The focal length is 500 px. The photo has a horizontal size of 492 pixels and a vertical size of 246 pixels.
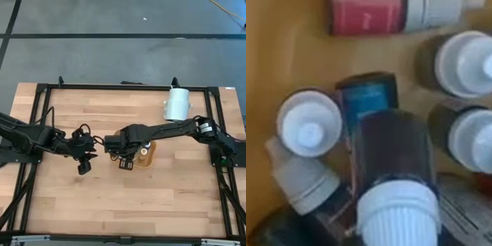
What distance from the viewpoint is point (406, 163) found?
108 millimetres

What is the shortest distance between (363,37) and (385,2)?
2.3 centimetres

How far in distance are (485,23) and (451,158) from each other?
4.5cm

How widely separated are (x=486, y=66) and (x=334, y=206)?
0.211ft

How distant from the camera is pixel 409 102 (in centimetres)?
17.6

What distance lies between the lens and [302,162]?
6.22 inches

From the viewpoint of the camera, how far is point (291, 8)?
0.157 metres

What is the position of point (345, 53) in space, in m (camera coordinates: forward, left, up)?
(0.171, 0.008, 0.023)

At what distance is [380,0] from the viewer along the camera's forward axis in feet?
0.489

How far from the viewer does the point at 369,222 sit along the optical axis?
0.099 metres

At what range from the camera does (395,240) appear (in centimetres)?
9.3

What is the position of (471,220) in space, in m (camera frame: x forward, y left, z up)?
(0.141, -0.029, -0.028)

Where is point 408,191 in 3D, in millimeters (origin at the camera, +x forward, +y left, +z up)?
(102, -8, -14)

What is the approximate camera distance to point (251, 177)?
0.535 feet

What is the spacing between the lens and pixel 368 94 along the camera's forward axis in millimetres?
156

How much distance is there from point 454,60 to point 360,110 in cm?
3.2
